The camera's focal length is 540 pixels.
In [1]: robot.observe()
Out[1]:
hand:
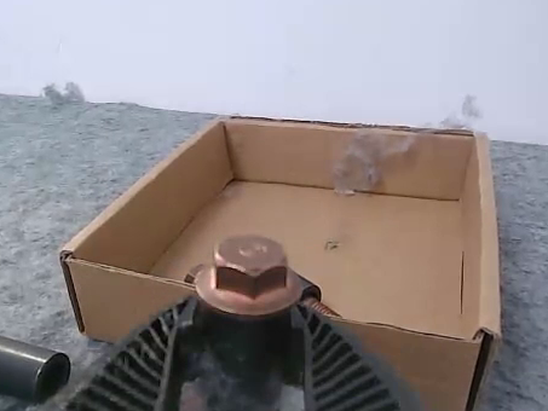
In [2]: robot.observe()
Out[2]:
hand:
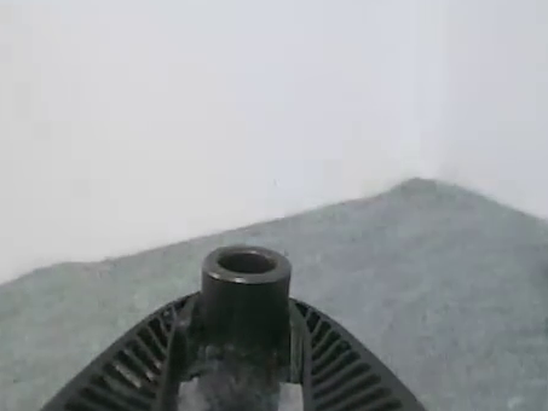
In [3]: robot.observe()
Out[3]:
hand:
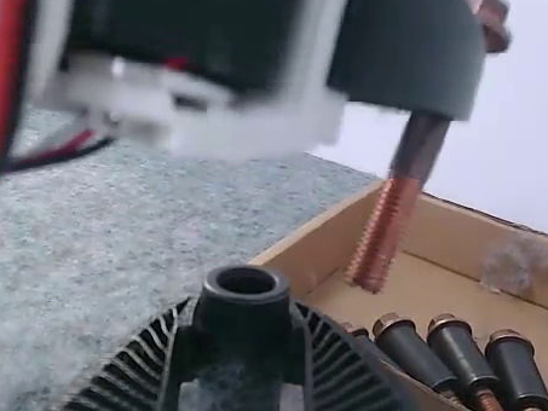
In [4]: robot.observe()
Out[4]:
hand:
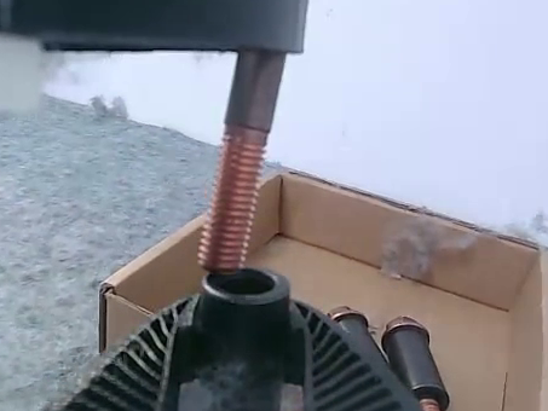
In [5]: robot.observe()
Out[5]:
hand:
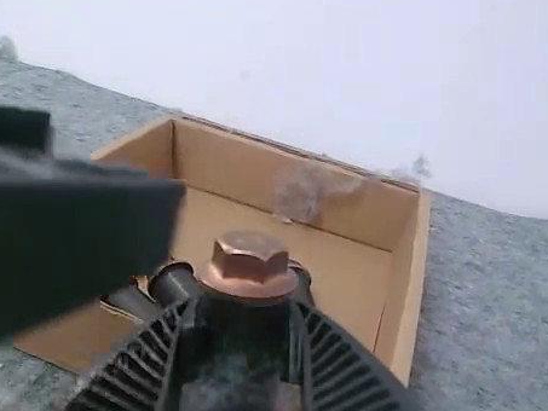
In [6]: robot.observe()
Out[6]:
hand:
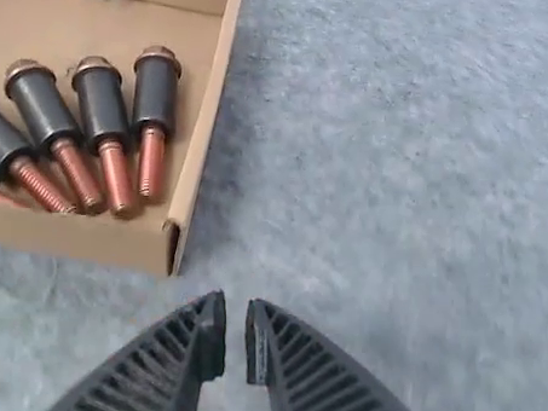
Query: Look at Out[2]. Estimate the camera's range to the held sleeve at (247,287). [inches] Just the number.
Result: 4.3
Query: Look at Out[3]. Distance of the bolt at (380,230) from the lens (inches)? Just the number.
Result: 5.0
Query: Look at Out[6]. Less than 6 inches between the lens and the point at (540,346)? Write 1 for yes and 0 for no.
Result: 0
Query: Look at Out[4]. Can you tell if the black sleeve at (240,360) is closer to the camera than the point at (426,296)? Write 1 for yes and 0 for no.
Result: 1
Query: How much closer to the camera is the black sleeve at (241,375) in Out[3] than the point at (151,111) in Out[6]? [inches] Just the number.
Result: 4.5
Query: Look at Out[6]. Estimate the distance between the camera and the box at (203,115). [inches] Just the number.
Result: 7.4
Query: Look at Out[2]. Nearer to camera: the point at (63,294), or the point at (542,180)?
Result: point at (63,294)
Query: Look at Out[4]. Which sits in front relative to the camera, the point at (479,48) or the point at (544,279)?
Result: point at (544,279)
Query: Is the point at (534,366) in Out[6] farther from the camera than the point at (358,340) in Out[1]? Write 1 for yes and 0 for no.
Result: 1
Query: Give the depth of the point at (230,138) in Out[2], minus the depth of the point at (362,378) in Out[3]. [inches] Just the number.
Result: 15.8
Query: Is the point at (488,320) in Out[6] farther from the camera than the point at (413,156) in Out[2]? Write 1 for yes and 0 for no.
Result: 0
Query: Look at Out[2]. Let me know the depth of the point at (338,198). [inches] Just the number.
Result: 23.1
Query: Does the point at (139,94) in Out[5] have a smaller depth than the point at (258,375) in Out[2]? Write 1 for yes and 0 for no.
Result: 0
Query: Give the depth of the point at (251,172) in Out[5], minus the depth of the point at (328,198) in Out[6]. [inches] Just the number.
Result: 3.3
